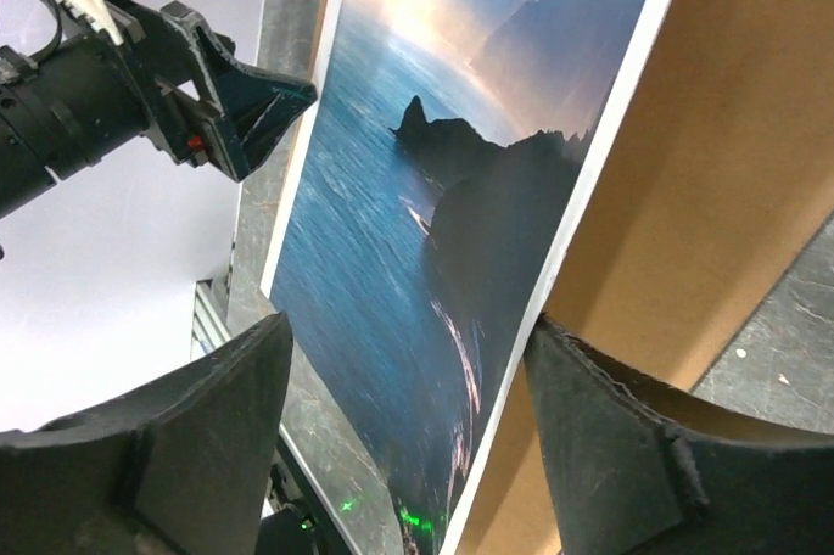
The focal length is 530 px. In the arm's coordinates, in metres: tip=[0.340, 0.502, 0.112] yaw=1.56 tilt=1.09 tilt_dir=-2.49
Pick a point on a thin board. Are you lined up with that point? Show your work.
Thin board: pixel (480, 62)
Going straight down, the gripper lands at: (592, 288)
Offset right in the picture ~ -0.055 m
Offset up in the picture ~ 0.097 m
Picture right, in the arm's axes = (cos(yaw), sin(yaw)) = (cos(1.56), sin(1.56)) = (0.011, 1.000)
Picture up, in the arm's axes = (-sin(yaw), cos(yaw)) = (-1.000, 0.011)
Move = offset right * picture right + offset up * picture up = -0.055 * (0.011, 1.000) + 0.097 * (-1.000, 0.011) = (-0.098, -0.054) m
Goal = tip + move = (0.340, 0.502) + (-0.098, -0.054) = (0.242, 0.448) m
Length of the move = sqrt((-0.098)**2 + (-0.054)**2) = 0.112 m
Lined up (within 0.02 m)? 0.112 >= 0.02, so no
